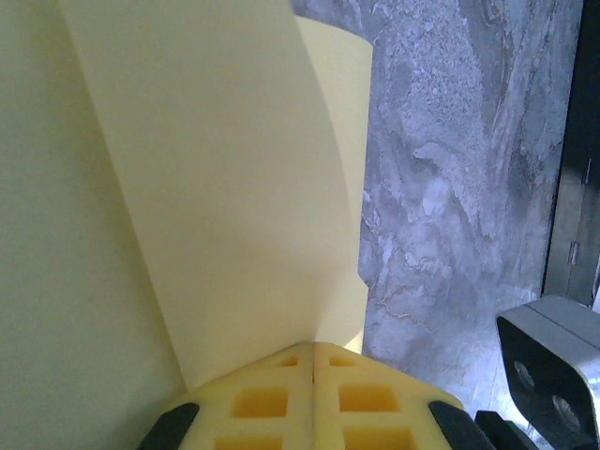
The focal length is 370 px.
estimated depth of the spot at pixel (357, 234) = 10cm
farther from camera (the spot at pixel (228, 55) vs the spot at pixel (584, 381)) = the spot at pixel (584, 381)
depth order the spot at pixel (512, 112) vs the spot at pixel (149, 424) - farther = the spot at pixel (512, 112)
